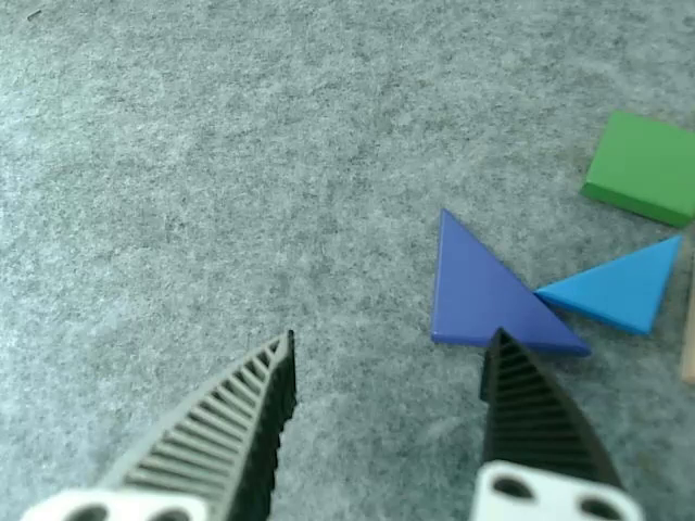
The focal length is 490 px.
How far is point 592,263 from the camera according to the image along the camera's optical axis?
0.154 m

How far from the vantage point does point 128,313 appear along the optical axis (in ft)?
0.565

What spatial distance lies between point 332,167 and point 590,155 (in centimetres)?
8.6

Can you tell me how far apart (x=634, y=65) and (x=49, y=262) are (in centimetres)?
22.2

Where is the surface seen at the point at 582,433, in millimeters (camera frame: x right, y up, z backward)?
(44, -31, -90)

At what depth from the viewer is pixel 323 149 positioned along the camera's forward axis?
0.179 metres

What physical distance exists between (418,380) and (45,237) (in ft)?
0.497

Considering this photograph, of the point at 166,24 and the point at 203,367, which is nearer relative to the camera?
the point at 203,367

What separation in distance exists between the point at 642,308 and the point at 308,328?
9.5 cm

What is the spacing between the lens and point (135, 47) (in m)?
0.221

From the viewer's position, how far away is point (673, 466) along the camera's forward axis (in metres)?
0.133

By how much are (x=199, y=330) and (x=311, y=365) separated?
41 millimetres

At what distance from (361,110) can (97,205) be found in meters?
0.107

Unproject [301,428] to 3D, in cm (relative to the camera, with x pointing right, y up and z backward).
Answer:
(-1.1, -4.9, -14.8)

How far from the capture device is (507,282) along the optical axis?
14.0 centimetres

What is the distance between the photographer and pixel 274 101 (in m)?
0.190

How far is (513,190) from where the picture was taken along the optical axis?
0.163 meters

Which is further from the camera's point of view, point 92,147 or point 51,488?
point 92,147

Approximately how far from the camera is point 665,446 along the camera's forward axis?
0.134 m

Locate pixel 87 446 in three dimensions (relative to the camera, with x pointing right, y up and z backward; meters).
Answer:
(-0.082, -0.059, -0.161)

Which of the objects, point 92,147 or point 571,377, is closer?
point 571,377
